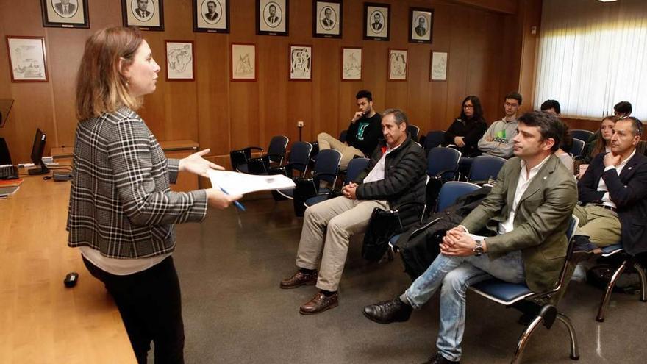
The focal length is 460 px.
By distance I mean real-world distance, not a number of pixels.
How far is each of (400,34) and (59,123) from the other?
521 cm

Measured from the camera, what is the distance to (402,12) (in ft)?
24.8

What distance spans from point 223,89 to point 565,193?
5.13m

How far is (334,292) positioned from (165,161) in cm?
211

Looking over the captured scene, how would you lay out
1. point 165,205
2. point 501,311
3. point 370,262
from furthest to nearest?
point 370,262 → point 501,311 → point 165,205

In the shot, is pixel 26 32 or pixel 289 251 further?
pixel 26 32

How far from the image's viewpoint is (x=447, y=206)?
11.2 feet

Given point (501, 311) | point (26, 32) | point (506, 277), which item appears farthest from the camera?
point (26, 32)

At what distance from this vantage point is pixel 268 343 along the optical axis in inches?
113

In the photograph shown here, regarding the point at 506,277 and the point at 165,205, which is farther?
the point at 506,277

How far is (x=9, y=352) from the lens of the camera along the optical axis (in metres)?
1.43

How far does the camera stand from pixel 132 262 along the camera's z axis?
58.6 inches

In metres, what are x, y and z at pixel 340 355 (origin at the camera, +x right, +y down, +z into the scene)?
(0.10, 1.03, 2.74)

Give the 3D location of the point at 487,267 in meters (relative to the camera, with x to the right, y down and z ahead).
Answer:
(0.90, 0.47, 2.54)

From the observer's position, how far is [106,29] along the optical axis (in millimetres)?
1382

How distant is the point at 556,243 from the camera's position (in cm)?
249

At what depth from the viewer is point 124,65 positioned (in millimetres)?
1389

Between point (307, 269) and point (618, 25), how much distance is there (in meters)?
6.41

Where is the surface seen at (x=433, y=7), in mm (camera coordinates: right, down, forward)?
(1861, -2951, 7840)

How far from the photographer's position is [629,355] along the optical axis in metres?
2.74

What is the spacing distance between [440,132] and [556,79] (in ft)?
8.57

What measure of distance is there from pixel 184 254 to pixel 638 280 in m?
3.88

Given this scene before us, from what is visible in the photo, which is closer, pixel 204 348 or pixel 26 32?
pixel 204 348
